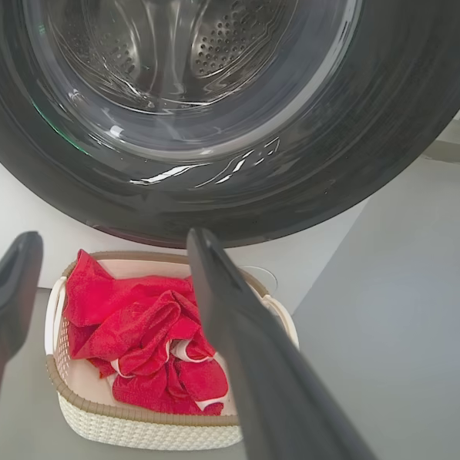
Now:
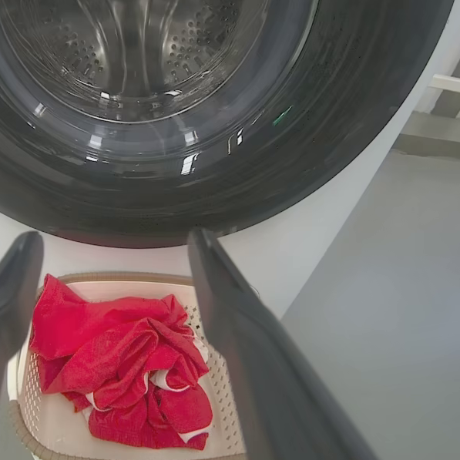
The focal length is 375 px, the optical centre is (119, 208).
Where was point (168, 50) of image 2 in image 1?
[197, 50]
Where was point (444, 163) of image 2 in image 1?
out of view
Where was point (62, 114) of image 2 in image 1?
[101, 111]
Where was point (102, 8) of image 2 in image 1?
[137, 8]
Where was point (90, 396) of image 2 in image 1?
[115, 363]
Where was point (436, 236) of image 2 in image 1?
[457, 240]
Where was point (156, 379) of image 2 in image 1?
[177, 350]
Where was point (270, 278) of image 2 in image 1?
[287, 266]
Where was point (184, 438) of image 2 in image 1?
[201, 405]
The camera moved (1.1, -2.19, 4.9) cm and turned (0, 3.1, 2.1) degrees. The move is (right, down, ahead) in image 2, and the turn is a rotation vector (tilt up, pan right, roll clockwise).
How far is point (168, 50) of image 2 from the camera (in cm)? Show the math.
In image 1: (197, 50)
Lens distortion: small
With the camera's turn undone = (197, 50) rotated by (0, -3.1, -2.1) degrees = (170, 49)
Shift in x = 170 - 168 = 2 px, too small to triangulate
Estimated depth ≈ 38.2 cm
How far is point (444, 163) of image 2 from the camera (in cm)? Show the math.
In image 1: out of view, so can't triangulate
Estimated depth ≈ 135.1 cm
